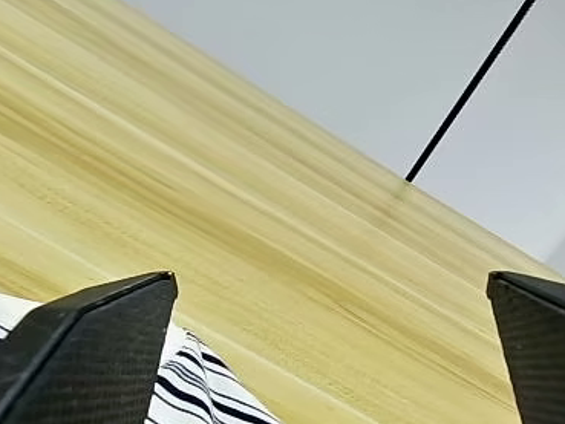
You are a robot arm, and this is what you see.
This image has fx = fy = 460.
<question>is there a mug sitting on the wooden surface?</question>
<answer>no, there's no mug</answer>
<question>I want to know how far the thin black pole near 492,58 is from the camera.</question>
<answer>about 97.9 centimetres</answer>
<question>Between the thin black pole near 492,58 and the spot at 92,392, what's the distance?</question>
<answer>about 108.2 centimetres</answer>
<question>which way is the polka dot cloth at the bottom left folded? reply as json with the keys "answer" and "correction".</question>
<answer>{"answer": null, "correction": "the cloth at the bottom left has stripes, not polka dots"}</answer>
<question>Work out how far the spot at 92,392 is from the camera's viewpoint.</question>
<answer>about 7.4 centimetres</answer>
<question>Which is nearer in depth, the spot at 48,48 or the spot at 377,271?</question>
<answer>the spot at 377,271</answer>
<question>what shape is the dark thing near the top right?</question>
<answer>a thin, straight line</answer>
